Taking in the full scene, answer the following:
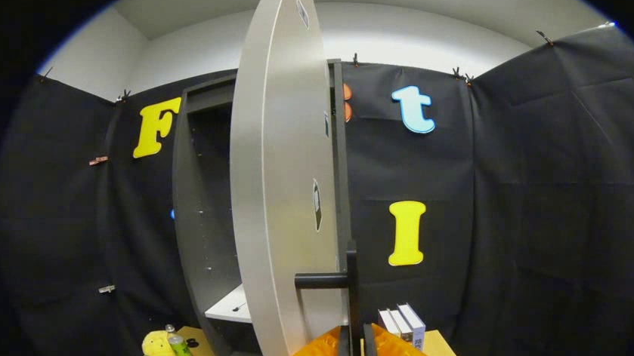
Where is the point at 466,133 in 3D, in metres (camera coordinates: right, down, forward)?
(0.693, -0.276, 1.018)

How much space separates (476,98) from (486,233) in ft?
2.617

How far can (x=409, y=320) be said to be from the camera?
0.501 m

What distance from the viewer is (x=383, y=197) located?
0.977 m

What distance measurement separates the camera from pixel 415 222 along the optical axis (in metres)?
0.958

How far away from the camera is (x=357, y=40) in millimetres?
1163

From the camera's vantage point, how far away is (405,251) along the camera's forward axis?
0.940 metres

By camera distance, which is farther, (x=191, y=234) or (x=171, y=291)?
(x=171, y=291)

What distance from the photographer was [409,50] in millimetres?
1142

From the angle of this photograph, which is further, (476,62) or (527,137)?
(476,62)

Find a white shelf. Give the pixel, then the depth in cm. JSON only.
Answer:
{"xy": [230, 308], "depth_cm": 48.4}

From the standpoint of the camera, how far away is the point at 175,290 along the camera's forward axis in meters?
0.827

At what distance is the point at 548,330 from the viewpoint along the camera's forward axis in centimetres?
43.0

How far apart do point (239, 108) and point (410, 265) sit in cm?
103.5

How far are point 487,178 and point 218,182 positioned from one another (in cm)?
111.2

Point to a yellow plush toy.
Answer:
(157,348)

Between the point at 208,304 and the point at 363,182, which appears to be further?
the point at 363,182

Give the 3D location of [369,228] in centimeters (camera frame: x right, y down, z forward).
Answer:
(21.1, 22.9, 95.8)

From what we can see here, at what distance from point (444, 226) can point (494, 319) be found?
22.91 inches

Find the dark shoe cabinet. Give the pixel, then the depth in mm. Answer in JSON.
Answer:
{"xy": [200, 189], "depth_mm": 577}
